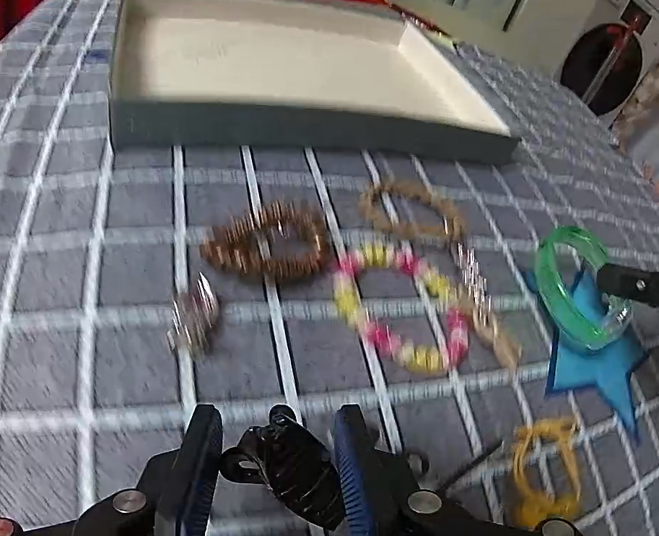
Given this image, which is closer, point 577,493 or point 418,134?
point 577,493

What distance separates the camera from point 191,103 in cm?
21.4

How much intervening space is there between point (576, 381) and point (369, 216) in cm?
15.3

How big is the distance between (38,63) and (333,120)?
227mm

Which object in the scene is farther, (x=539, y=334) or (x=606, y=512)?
(x=539, y=334)

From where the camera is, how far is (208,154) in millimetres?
239

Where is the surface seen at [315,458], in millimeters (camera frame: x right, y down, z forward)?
(-3, 47, 104)

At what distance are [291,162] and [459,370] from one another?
148 millimetres

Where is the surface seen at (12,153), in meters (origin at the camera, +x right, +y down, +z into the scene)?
(-0.176, -0.070, 0.200)

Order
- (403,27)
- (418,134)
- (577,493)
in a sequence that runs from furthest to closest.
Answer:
1. (403,27)
2. (418,134)
3. (577,493)

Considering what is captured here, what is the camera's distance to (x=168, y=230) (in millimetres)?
198

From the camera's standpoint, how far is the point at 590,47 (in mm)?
1385

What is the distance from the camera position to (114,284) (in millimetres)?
172

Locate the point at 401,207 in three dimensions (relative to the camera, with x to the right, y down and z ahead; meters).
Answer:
(0.043, -0.036, 0.261)

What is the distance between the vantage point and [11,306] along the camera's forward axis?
0.491 ft

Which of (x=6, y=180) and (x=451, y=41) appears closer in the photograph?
(x=6, y=180)

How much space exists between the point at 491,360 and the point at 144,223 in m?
0.182

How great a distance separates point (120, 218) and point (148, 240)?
0.020 m

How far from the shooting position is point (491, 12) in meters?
1.016

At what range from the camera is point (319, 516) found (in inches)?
4.12

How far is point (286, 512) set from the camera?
5.42 inches

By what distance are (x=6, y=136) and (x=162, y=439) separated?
206 millimetres

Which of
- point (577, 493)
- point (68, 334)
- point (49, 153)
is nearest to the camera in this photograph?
point (68, 334)
